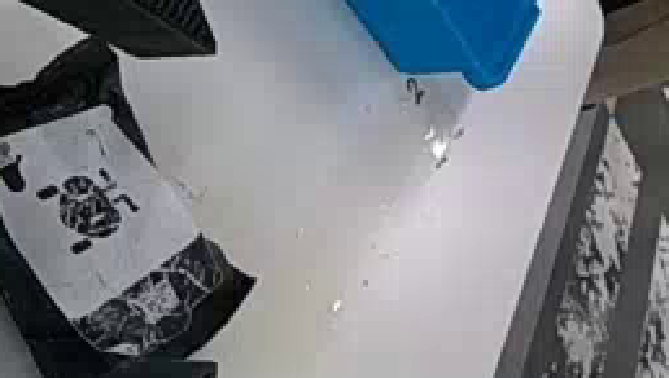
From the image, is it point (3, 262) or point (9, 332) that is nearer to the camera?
point (3, 262)

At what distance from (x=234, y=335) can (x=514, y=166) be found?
0.31 m

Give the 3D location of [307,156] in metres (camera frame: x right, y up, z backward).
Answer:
(-0.015, 0.019, -0.342)

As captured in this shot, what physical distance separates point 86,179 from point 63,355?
65 mm

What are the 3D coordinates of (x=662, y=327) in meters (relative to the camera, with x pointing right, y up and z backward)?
(1.657, -0.704, -2.617)

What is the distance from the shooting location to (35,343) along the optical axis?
0.733ft

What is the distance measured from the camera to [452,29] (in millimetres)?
330

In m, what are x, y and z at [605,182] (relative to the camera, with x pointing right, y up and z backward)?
(1.237, 0.032, -2.424)

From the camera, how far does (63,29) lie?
27.0 centimetres

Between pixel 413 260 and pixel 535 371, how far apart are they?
164.4cm

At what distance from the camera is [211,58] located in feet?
1.02

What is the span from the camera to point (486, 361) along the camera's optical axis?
420mm

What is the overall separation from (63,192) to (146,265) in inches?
1.52

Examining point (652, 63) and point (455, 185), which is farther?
point (652, 63)

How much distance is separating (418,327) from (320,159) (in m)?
0.13

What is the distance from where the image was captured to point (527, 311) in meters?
1.85

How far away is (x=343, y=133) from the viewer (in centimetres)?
36.3

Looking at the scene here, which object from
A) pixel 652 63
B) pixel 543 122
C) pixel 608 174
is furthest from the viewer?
pixel 608 174

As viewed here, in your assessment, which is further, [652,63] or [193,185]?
[652,63]

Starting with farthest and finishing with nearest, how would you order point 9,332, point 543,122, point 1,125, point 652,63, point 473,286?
1. point 652,63
2. point 543,122
3. point 473,286
4. point 9,332
5. point 1,125

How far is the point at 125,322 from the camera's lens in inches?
8.65

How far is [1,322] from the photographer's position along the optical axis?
23.3 cm

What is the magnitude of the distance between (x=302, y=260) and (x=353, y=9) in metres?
0.17
